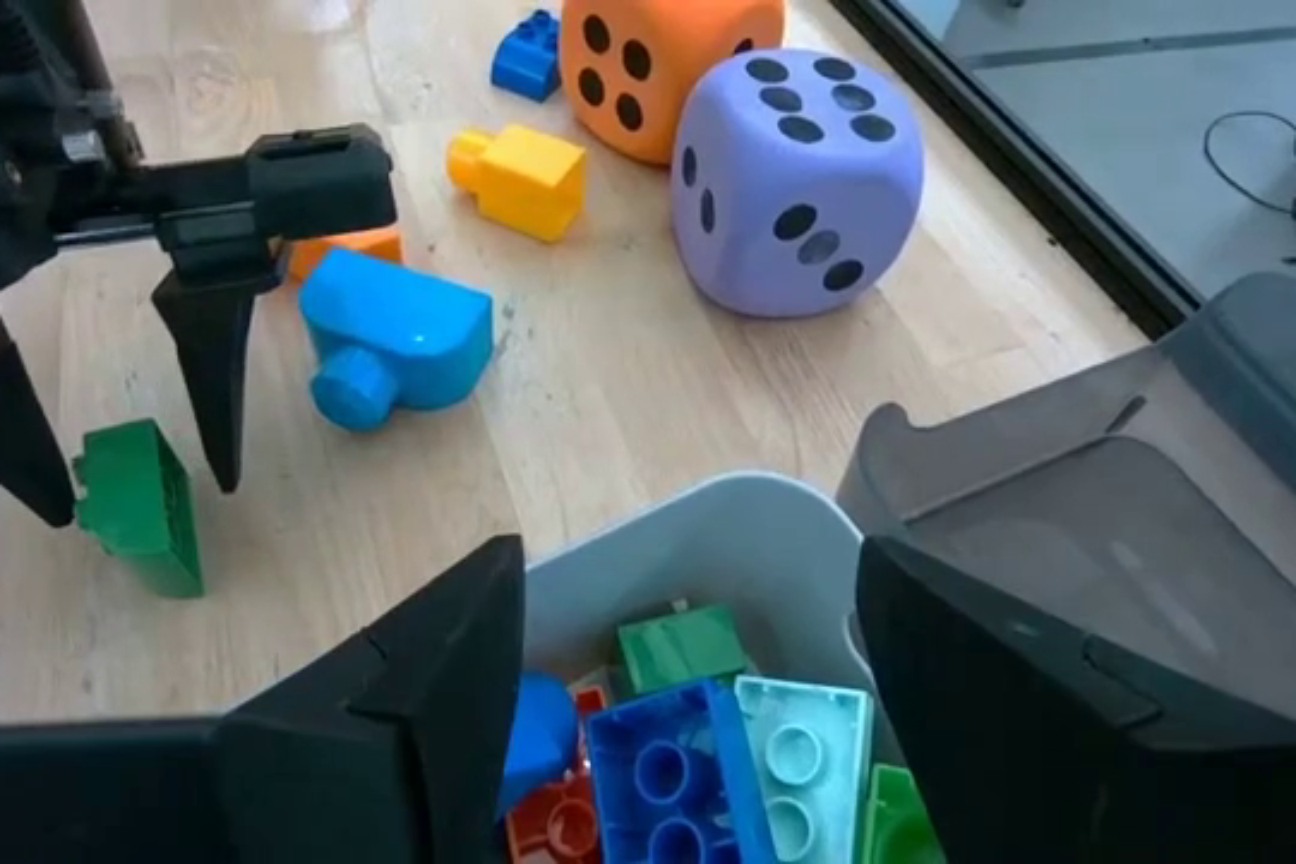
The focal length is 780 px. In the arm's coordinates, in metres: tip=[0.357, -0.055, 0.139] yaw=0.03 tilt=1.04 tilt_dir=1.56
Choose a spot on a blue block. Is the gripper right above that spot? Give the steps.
Blue block: pixel (397, 332)
Going straight down, the gripper lands at: (644, 742)
Error right in the picture: about -0.081 m
Error up in the picture: about 0.135 m
Picture right, in the arm's axes = (cos(yaw), sin(yaw)) = (cos(0.03), sin(0.03)) = (1.000, 0.030)
Picture up, in the arm's axes = (-sin(yaw), cos(yaw)) = (-0.030, 1.000)
Move = error right * picture right + error up * picture up = -0.081 * (1.000, 0.030) + 0.135 * (-0.030, 1.000) = (-0.085, 0.133) m
Target = tip + move = (0.357, -0.055) + (-0.085, 0.133) = (0.272, 0.078) m
Distance to move = sqrt((-0.085)^2 + 0.133^2) = 0.158 m
Lined up (within 0.02 m)? 0.158 >= 0.02, so no
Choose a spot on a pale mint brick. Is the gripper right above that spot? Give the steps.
Pale mint brick: pixel (810, 730)
Going straight down, the gripper lands at: (644, 742)
Error right in the picture: about 0.037 m
Error up in the picture: about 0.004 m
Picture right, in the arm's axes = (cos(yaw), sin(yaw)) = (cos(0.03), sin(0.03)) = (1.000, 0.030)
Picture up, in the arm's axes = (-sin(yaw), cos(yaw)) = (-0.030, 1.000)
Move = error right * picture right + error up * picture up = 0.037 * (1.000, 0.030) + 0.004 * (-0.030, 1.000) = (0.037, 0.005) m
Target = tip + move = (0.357, -0.055) + (0.037, 0.005) = (0.394, -0.050) m
Distance to move = sqrt(0.037^2 + 0.005^2) = 0.037 m
Lined up (within 0.02 m)? 0.037 >= 0.02, so no
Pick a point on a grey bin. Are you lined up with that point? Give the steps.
Grey bin: pixel (800, 514)
Going straight down, the gripper lands at: (644, 742)
Error right in the picture: about 0.038 m
Error up in the picture: about 0.051 m
Picture right, in the arm's axes = (cos(yaw), sin(yaw)) = (cos(0.03), sin(0.03)) = (1.000, 0.030)
Picture up, in the arm's axes = (-sin(yaw), cos(yaw)) = (-0.030, 1.000)
Move = error right * picture right + error up * picture up = 0.038 * (1.000, 0.030) + 0.051 * (-0.030, 1.000) = (0.036, 0.052) m
Target = tip + move = (0.357, -0.055) + (0.036, 0.052) = (0.393, -0.003) m
Distance to move = sqrt(0.036^2 + 0.052^2) = 0.063 m
Lined up (within 0.02 m)? 0.063 >= 0.02, so no
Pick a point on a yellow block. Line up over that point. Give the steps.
Yellow block: pixel (519, 174)
Going straight down, the gripper lands at: (644, 742)
Error right in the picture: about -0.048 m
Error up in the picture: about 0.229 m
Picture right, in the arm's axes = (cos(yaw), sin(yaw)) = (cos(0.03), sin(0.03)) = (1.000, 0.030)
Picture up, in the arm's axes = (-sin(yaw), cos(yaw)) = (-0.030, 1.000)
Move = error right * picture right + error up * picture up = -0.048 * (1.000, 0.030) + 0.229 * (-0.030, 1.000) = (-0.055, 0.228) m
Target = tip + move = (0.357, -0.055) + (-0.055, 0.228) = (0.302, 0.173) m
Distance to move = sqrt((-0.055)^2 + 0.228^2) = 0.235 m
Lined up before the move (within 0.02 m)? 0.235 >= 0.02, so no
